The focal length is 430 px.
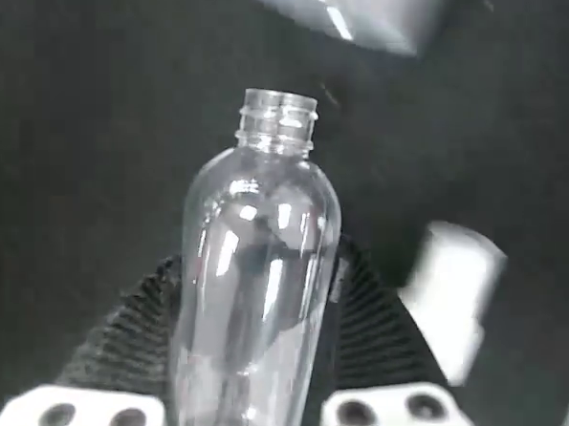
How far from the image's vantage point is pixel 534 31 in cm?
10.5

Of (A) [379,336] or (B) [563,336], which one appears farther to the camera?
(B) [563,336]

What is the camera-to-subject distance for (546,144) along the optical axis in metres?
0.117

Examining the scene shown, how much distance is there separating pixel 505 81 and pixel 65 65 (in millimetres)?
113

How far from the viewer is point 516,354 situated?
5.65 inches

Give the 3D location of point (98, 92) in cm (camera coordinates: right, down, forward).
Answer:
(-4.9, -3.2, 11.5)

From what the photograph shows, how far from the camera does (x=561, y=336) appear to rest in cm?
14.0

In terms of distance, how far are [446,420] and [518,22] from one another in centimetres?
9.0

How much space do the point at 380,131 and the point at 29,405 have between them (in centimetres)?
9.8

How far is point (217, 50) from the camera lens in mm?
109

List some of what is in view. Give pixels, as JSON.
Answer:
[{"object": "clear bottle", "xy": [260, 268]}]

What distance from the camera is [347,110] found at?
114 mm

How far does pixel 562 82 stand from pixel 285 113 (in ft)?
0.229

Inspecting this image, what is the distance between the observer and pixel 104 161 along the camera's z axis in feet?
0.401

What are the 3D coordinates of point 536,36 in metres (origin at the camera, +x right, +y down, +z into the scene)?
(0.061, -0.042, 0.105)

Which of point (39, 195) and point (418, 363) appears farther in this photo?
point (39, 195)

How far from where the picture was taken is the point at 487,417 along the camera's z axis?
0.155 metres

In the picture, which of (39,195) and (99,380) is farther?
(39,195)
